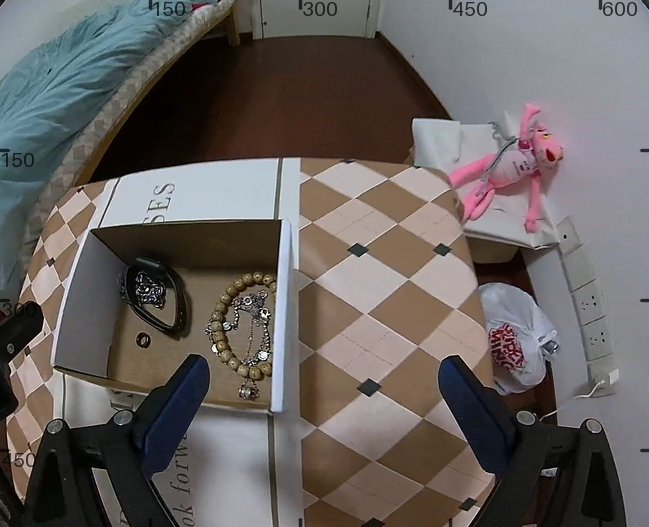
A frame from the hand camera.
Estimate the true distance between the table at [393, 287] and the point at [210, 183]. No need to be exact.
~225 mm

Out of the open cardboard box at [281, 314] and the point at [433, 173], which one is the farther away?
the point at [433, 173]

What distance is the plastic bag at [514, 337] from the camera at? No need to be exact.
~483 mm

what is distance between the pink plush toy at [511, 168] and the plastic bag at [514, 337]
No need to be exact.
~415 mm

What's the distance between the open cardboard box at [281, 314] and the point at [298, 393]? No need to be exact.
~84 mm

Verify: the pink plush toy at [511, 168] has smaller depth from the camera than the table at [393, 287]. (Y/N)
N

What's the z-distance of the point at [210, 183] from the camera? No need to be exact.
~291 mm

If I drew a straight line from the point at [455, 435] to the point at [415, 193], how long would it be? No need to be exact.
~245 mm

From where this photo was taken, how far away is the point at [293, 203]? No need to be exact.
~280 mm

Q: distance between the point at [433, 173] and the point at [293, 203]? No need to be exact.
~175 mm

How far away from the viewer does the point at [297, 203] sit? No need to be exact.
~280 mm

